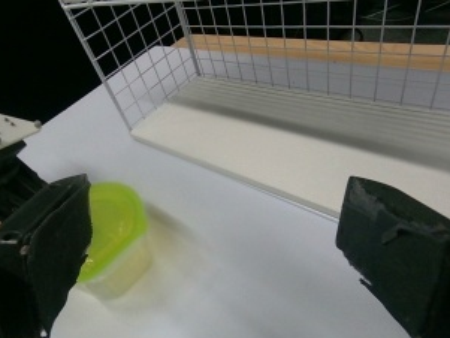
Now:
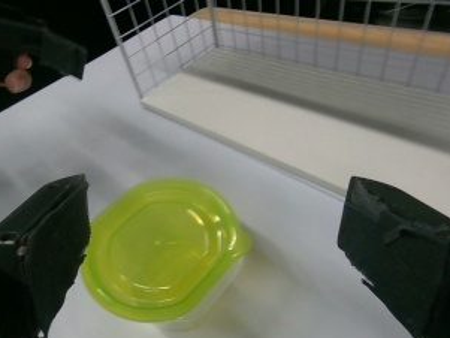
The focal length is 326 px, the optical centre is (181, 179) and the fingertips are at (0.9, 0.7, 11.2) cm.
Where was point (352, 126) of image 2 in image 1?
[325, 143]
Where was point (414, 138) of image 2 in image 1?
[383, 151]
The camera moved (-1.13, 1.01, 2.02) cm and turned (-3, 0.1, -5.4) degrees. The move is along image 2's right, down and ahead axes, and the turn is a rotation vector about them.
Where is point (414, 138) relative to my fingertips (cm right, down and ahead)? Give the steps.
Same point in image 1: (383, 151)
Lens distortion: small
Corrected for the turn = (383, 151) rotated by (3, -0.1, 5.4) degrees = (386, 153)
Shift in x = 386 − 414 = -28 px
Pixels from centre = 386 − 181 = 205 px
Depth = (focal length × move right − pixels from centre × move ahead) / shift = (326 × (-1.13) − 205 × 2.02) / (-28) = (-368.38 − 414.1) / (-28) = -782.48 / (-28) = 27.9 cm
Right of the camera ≈ 20.2 cm
Down from the camera ≈ -3.5 cm
Offset = (right, down, depth) − fingertips = (20.2, -3.5, 27.9) − (0.9, 0.7, 11.2) = (19.3, -4.2, 16.7) cm
If I closed now, would that point be between the fingertips? no
